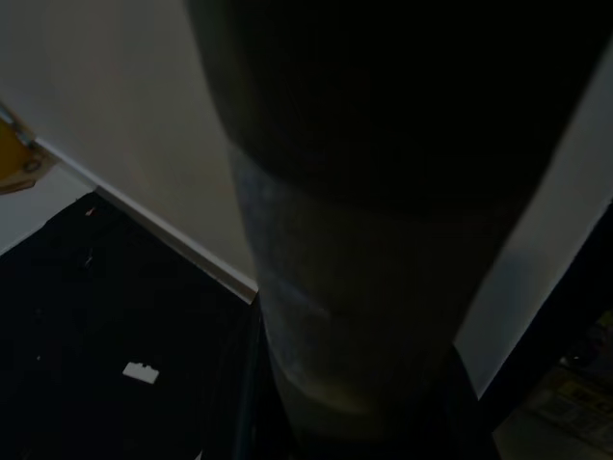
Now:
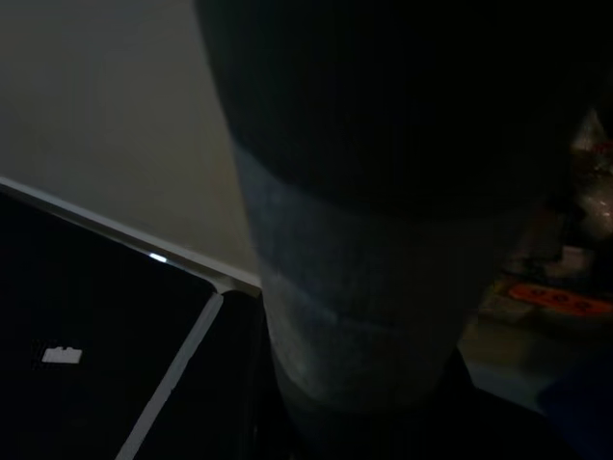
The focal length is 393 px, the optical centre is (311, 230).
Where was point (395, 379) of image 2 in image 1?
on the gripper
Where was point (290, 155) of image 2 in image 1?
moved
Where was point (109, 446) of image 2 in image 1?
out of view
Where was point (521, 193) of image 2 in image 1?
on the gripper
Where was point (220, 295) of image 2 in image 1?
hidden
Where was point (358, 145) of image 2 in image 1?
on the gripper
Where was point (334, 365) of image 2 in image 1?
on the gripper
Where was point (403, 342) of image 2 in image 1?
on the gripper
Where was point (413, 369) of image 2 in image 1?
on the gripper
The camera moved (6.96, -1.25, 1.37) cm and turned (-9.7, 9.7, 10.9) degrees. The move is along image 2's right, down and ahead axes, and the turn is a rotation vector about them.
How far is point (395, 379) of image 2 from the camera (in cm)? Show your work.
Same point in image 1: it moves with the camera, so can't triangulate
Depth by eye ~ 6.0 cm
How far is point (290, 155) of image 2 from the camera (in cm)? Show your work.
Same point in image 1: it moved, so can't triangulate
Depth by eye ~ 4.8 cm
